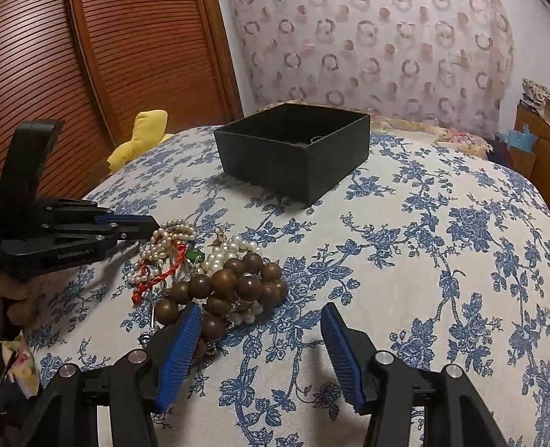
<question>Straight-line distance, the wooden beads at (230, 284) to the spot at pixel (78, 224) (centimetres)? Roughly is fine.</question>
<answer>The distance is about 14 cm.</answer>
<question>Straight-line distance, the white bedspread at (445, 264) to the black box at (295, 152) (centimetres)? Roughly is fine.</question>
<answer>The distance is about 15 cm.</answer>
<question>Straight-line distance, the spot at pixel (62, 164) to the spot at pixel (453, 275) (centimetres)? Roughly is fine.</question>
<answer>The distance is about 101 cm.</answer>
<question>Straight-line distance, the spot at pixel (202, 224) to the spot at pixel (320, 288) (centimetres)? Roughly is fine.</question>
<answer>The distance is about 13 cm.</answer>
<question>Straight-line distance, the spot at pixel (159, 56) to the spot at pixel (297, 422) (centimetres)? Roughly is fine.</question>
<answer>The distance is about 123 cm.</answer>
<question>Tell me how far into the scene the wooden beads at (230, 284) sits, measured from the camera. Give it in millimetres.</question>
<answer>The depth is 127 mm.</answer>
